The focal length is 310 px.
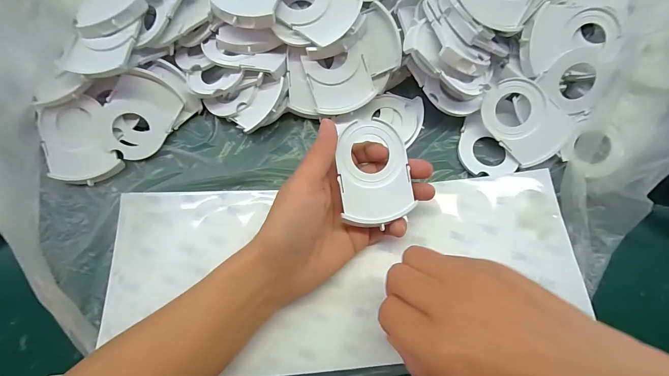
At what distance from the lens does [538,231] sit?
254 mm

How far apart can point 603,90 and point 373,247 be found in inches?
9.26

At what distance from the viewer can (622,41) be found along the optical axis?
0.261m

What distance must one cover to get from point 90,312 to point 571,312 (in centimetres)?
32.8

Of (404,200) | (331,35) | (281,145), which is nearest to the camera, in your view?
(404,200)

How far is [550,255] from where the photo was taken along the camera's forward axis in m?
0.247

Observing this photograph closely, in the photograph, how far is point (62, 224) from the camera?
0.896ft

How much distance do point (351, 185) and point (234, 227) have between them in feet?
0.354

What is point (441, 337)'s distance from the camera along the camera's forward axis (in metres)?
0.146

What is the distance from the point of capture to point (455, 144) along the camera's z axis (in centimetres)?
28.8

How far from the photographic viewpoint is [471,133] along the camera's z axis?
28.8 centimetres

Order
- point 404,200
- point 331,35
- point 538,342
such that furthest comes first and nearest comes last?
point 331,35, point 404,200, point 538,342

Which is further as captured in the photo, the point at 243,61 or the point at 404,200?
the point at 243,61

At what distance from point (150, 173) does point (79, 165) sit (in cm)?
5.9

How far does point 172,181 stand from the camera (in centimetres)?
28.5

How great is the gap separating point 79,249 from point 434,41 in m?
0.340

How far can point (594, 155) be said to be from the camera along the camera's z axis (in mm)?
263

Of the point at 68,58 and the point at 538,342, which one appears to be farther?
the point at 68,58

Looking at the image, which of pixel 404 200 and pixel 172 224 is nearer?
pixel 404 200

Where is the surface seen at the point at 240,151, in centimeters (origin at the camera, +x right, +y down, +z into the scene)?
(-8.8, -3.4, 29.1)

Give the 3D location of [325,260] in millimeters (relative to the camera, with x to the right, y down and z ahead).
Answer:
(-6, 53, 227)

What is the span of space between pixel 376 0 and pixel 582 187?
0.750 feet

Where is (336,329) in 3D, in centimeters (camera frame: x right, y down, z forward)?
(0.2, 10.8, 23.7)
